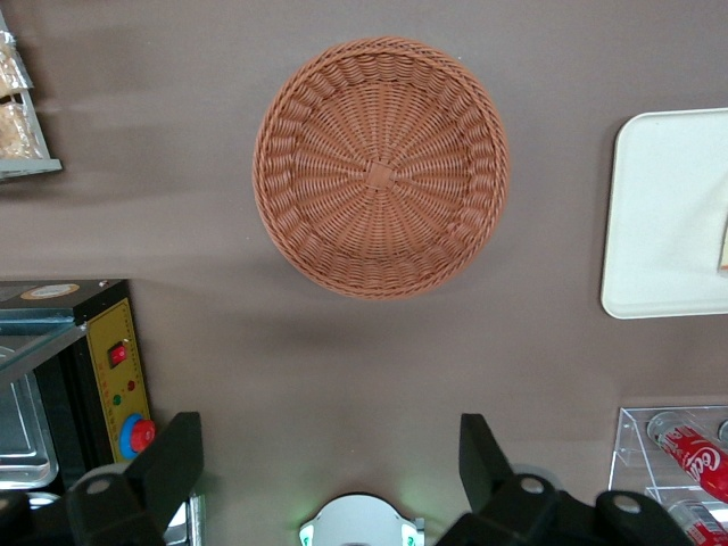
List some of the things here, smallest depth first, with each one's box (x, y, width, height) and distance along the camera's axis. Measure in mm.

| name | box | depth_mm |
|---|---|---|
| black and yellow machine | [0, 280, 155, 214] | 506 |
| gray rack | [0, 11, 63, 170] | 516 |
| round wicker basket | [253, 38, 255, 261] | 542 |
| red soda bottle | [647, 412, 81, 91] | 554 |
| white rectangular tray | [602, 108, 126, 210] | 570 |
| clear plastic bin | [609, 406, 119, 118] | 673 |

